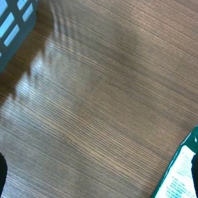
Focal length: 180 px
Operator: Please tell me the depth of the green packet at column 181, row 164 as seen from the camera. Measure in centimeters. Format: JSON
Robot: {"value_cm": 24}
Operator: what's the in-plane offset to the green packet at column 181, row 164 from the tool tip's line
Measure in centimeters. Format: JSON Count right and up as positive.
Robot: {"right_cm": 11, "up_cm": -11}
